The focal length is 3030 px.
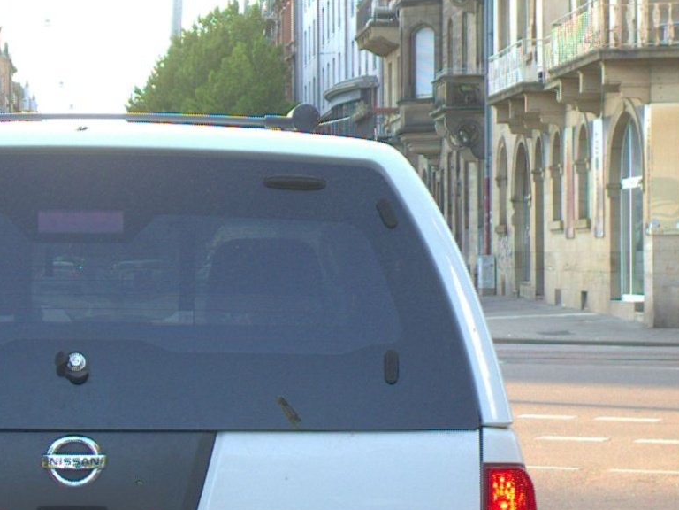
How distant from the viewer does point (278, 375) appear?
6.81 meters

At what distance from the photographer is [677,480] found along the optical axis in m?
18.5

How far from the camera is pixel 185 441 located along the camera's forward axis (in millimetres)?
5549

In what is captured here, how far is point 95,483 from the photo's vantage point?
18.1 ft

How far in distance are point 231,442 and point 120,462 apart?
8.3 inches

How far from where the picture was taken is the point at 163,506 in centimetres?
546

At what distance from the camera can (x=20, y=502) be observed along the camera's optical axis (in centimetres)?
544

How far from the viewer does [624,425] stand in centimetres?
2296

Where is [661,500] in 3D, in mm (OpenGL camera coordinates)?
(1817, -1374, -17158)

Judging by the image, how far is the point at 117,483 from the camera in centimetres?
551

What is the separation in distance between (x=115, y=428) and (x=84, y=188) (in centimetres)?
47

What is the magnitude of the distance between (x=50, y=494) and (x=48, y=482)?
0.09ft

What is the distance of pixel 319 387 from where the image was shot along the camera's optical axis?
22.0 ft

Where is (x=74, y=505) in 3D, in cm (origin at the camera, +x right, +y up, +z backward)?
(-48, -45, -547)

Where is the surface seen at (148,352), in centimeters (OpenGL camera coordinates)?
(-36, -18, -570)
